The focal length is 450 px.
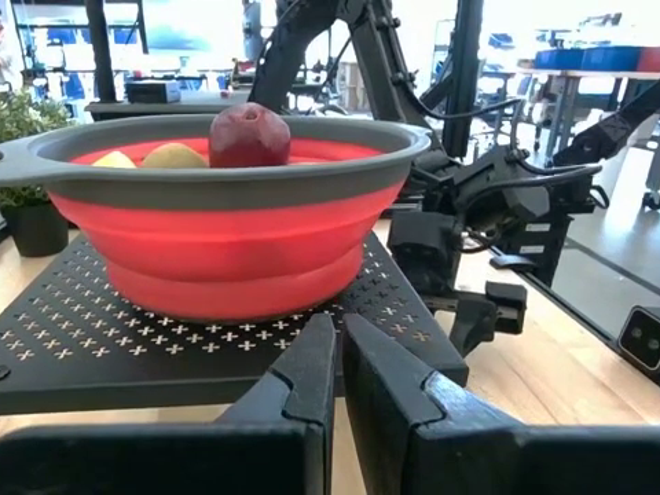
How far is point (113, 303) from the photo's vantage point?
222mm

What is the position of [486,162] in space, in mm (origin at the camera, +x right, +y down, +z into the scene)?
(141, -77, 418)

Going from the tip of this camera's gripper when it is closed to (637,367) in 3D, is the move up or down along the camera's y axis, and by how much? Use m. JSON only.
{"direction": "down", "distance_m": 0.088}

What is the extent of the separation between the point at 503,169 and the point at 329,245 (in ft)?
0.908

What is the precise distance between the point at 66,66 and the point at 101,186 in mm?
5253

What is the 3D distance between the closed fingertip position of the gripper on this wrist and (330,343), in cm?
2.2

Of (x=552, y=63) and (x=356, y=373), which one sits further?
(x=552, y=63)

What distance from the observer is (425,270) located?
412 mm

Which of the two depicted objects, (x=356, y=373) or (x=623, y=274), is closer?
(x=356, y=373)

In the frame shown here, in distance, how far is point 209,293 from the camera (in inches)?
7.22

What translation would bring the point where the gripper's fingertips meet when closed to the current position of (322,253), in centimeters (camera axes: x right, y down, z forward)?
(-0.5, -1.8, 7.5)

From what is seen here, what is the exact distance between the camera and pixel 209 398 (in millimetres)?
175

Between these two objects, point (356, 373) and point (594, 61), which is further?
point (594, 61)

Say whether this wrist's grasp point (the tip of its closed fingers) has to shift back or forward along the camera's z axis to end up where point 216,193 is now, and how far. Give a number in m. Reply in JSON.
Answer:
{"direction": "forward", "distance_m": 0.036}

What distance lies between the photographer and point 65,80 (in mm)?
4370

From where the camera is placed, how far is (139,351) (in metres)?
0.187

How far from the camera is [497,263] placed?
61.1 cm

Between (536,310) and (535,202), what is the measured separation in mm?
152

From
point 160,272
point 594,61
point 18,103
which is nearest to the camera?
point 160,272

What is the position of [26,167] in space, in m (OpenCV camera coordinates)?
(-0.105, -0.028, 0.145)

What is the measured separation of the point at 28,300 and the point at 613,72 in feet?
14.502

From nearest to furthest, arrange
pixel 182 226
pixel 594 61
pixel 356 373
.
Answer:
pixel 356 373
pixel 182 226
pixel 594 61

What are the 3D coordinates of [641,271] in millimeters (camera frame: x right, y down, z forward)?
(1742, 137, 2627)

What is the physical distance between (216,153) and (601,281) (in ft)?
9.044

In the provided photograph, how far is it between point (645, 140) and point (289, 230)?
14.779ft

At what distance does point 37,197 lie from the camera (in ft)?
1.778

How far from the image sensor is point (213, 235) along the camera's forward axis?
6.22 inches
